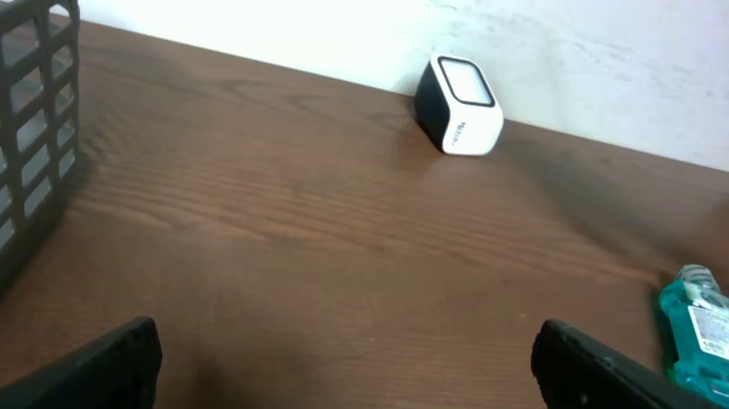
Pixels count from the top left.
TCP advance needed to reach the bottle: 20.4 centimetres.
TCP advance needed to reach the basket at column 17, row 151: 10.6 centimetres.
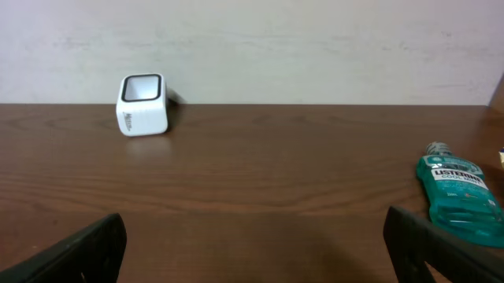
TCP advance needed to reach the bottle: 15.3 centimetres.
